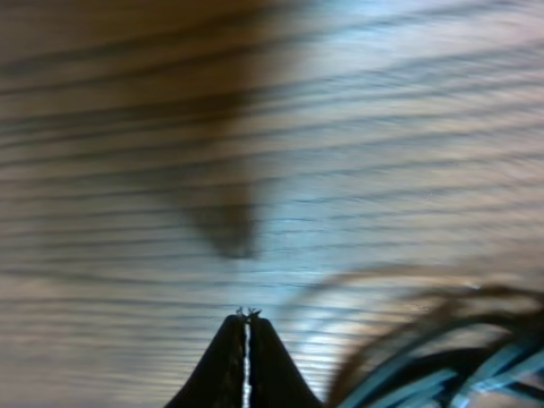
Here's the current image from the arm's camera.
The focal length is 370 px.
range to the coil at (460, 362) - 14 cm
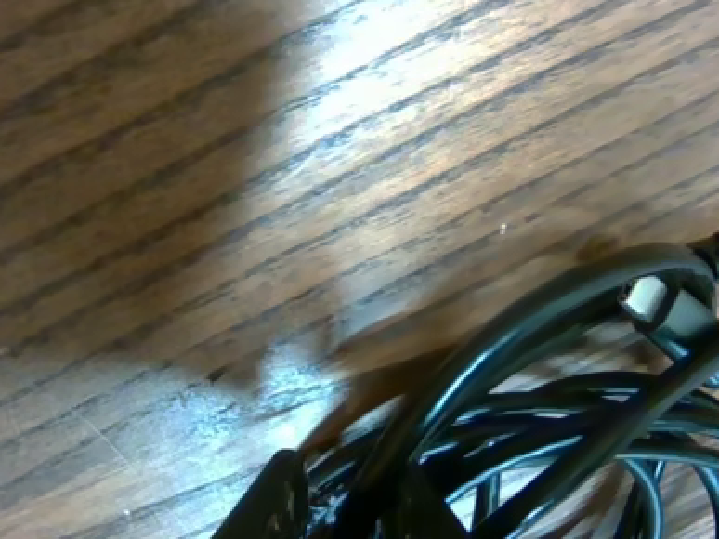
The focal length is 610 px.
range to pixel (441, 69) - 9 cm
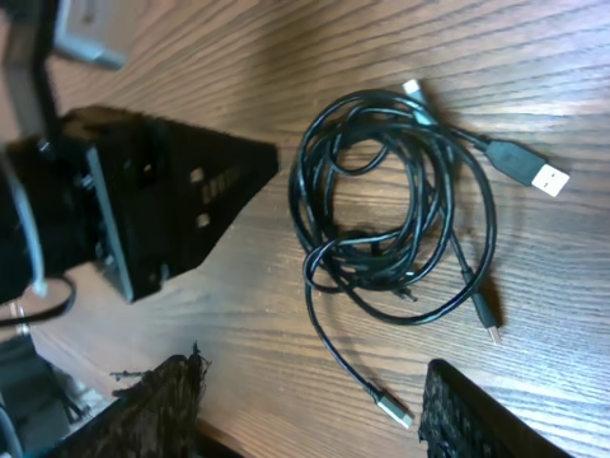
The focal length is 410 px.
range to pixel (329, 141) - 26 cm
